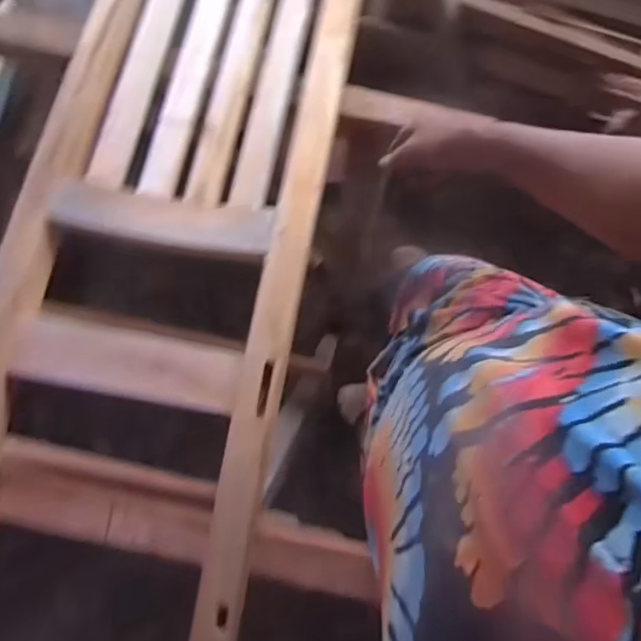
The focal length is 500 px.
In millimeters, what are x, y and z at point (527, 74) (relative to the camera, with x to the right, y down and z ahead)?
(634, -751, 1384)

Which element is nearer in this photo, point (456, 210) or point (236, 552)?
point (236, 552)

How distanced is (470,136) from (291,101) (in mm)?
297

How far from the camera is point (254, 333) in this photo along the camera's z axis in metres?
0.615

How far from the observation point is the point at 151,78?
697 millimetres

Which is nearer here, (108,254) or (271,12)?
(271,12)

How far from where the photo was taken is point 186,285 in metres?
1.477

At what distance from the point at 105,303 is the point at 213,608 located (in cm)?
96.2

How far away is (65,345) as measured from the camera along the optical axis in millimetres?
659

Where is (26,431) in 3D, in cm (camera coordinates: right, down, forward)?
(-72.8, 25.7, 133.4)

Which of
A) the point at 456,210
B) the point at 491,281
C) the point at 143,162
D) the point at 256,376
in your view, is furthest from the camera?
the point at 456,210

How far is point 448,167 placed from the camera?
0.513 m

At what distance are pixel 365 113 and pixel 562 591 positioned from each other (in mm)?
633

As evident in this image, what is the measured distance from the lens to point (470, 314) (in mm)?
543

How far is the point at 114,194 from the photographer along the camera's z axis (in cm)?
65.9

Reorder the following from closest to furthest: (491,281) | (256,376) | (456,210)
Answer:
(491,281) → (256,376) → (456,210)

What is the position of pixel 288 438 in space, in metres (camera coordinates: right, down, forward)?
(-0.054, 0.196, 0.934)

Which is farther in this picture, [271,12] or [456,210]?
[456,210]

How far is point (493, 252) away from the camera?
136.0cm

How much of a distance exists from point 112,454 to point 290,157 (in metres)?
1.089

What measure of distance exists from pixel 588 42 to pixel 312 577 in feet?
4.431

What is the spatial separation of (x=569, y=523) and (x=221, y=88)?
68.5cm

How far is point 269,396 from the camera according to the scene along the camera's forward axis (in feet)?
2.021
